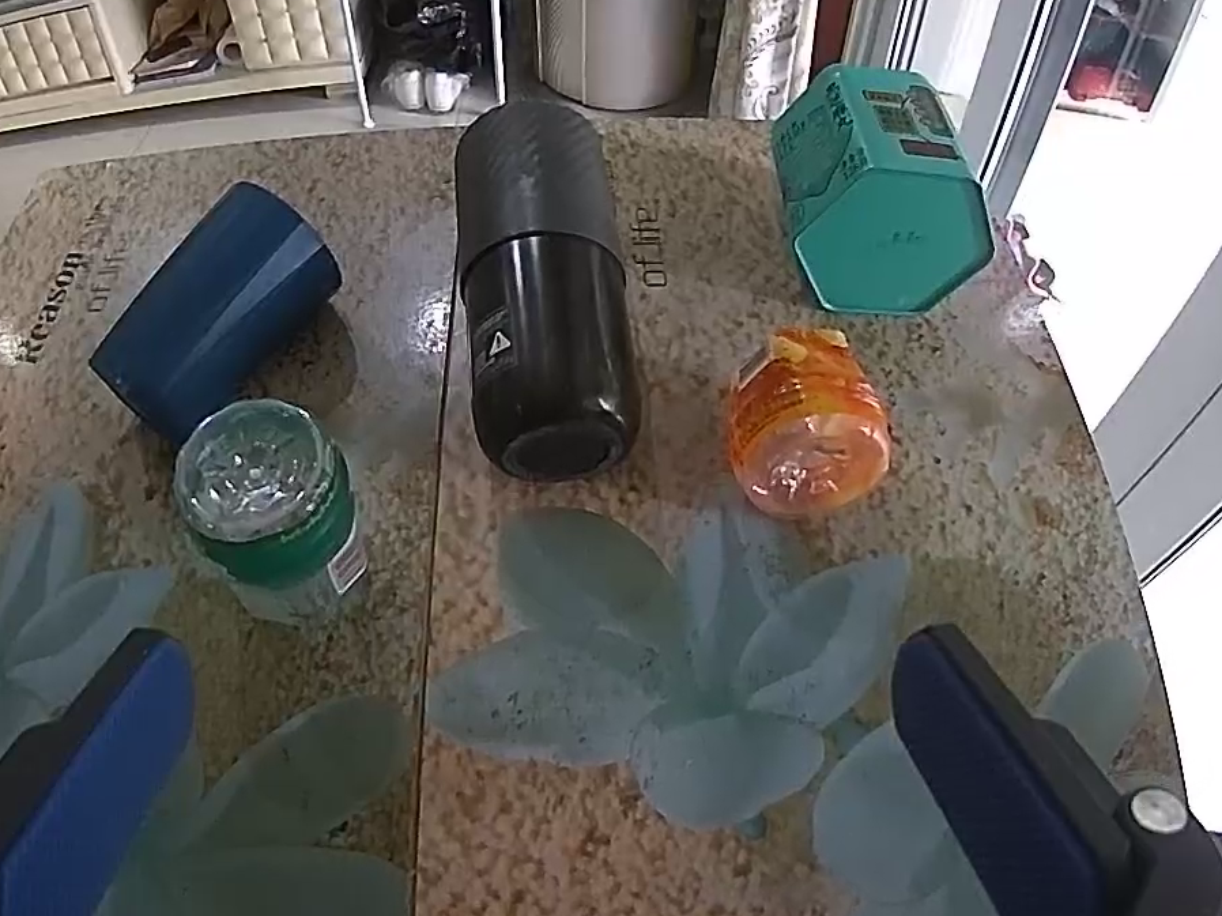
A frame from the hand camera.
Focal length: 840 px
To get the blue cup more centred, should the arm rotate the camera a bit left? Yes
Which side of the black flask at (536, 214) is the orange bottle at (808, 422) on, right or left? Right
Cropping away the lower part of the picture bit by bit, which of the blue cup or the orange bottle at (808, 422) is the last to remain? The blue cup
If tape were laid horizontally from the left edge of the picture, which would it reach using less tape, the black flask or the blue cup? The blue cup
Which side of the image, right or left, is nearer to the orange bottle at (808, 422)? Right
